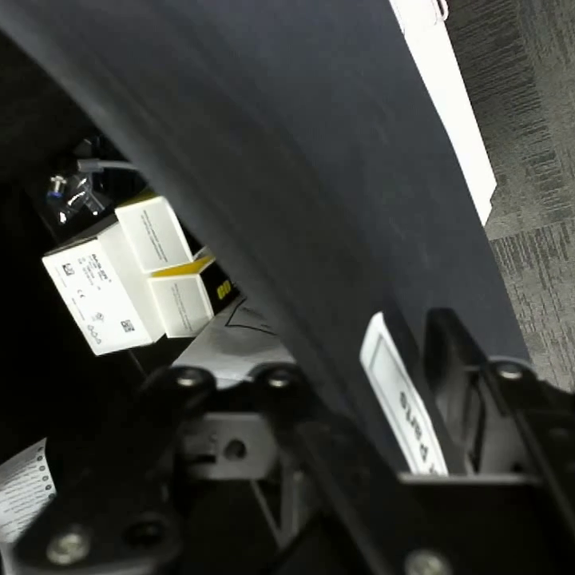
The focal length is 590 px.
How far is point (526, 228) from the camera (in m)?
1.340
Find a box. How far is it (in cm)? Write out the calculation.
Pixel: (164, 246)
Edges: (138, 196), (176, 266)
Span in pixels = √((176 − 138)² + (266 − 196)²) = 80 px
Actual span ≈ 5.1 cm
Distance from the camera = focal length × actual span ÷ span in pixels = 590 × 5.1 ÷ 80 = 37.6 cm
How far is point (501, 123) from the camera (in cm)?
126.0
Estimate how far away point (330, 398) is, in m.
0.124
